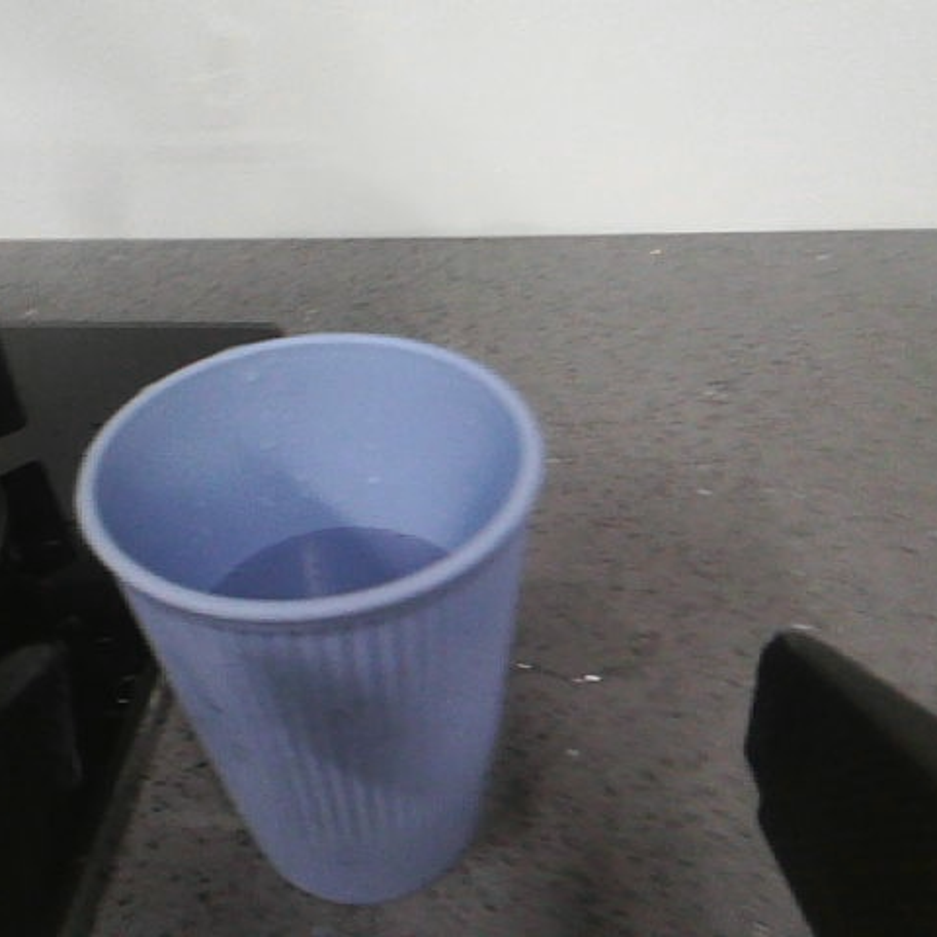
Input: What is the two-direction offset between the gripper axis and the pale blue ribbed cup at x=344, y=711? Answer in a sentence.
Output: Lining up the fingers on the pale blue ribbed cup at x=344, y=711 means moving them 1.3 cm left and 2.6 cm down.
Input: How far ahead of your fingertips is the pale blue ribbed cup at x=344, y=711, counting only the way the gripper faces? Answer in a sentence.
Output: The forward distance from the fingertips along the approach axis to the pale blue ribbed cup at x=344, y=711 is 3.6 cm.
